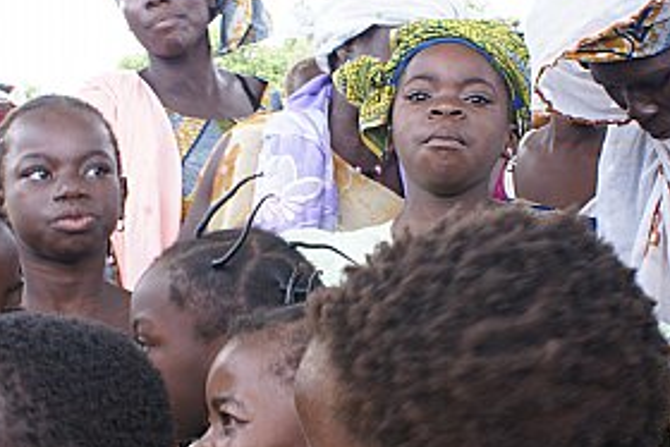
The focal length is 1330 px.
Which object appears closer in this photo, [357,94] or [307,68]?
[357,94]

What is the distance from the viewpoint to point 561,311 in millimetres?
1343

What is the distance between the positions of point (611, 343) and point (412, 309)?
0.68ft

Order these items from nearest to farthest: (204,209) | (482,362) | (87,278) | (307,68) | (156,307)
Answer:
(482,362) < (156,307) < (87,278) < (204,209) < (307,68)

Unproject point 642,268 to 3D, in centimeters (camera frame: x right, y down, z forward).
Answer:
(76, 11, 330)

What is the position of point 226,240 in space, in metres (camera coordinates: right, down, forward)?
(-0.22, 0.03, 2.75)

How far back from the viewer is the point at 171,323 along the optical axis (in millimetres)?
2651

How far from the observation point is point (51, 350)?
1737 millimetres

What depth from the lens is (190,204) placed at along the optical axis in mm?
4100

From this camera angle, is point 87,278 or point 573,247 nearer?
point 573,247

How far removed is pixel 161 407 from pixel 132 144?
245 centimetres

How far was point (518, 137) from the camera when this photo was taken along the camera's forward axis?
11.7 ft

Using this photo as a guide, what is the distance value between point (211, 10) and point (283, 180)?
1.04 meters

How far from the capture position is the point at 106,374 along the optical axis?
1.76 meters

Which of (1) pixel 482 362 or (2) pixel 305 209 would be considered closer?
(1) pixel 482 362

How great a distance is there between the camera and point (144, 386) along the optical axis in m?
1.81

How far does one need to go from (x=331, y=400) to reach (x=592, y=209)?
2.38 metres

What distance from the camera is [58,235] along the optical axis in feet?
10.4

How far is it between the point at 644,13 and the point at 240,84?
6.05 feet

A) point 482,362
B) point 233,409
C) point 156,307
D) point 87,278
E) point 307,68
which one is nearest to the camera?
point 482,362

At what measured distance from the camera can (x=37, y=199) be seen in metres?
3.21

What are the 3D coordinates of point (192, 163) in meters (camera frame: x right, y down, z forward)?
(-0.46, -0.19, 4.27)

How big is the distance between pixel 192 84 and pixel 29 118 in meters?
1.15
